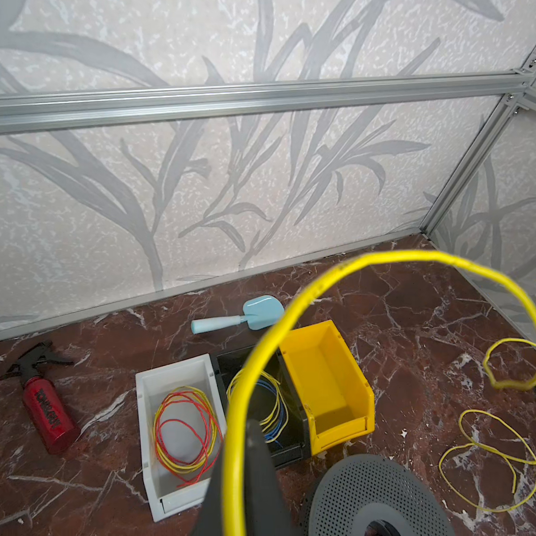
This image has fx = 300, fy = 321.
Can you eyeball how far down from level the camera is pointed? 48°
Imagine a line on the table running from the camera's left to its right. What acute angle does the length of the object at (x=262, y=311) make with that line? 25°
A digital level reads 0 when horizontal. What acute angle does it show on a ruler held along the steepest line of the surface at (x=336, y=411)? 0°
